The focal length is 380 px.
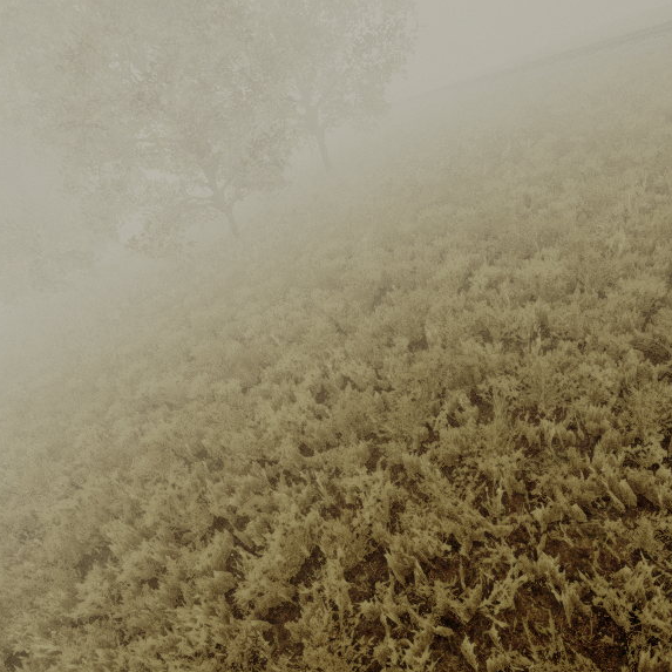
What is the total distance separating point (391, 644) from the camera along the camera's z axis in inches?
110

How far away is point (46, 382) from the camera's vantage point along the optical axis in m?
10.3

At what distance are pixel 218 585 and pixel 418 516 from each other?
224 cm

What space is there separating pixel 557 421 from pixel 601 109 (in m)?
13.1

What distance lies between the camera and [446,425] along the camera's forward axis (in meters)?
4.75

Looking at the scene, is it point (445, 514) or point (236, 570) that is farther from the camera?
point (236, 570)

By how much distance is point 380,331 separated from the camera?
22.8ft

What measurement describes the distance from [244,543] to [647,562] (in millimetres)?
3884

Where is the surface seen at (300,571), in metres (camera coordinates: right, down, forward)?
(-0.37, 2.50, 3.92)

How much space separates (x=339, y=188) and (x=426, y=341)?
12.7 metres

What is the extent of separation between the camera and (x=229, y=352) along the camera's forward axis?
7606 mm

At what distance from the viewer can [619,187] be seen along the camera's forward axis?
757 cm

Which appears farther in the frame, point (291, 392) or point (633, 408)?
point (291, 392)

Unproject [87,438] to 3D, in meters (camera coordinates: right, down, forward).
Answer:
(-4.71, 1.94, 7.19)

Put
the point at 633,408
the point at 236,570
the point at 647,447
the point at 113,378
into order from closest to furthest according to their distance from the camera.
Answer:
the point at 647,447 < the point at 633,408 < the point at 236,570 < the point at 113,378

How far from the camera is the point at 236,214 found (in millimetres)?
21122

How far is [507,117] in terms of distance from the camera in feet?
52.4

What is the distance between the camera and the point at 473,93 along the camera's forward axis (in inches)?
1045

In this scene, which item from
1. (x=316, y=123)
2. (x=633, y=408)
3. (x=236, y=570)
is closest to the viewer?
(x=633, y=408)

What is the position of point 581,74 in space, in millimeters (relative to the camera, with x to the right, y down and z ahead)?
(11602, -12349, 17786)

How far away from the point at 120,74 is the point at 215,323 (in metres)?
8.99
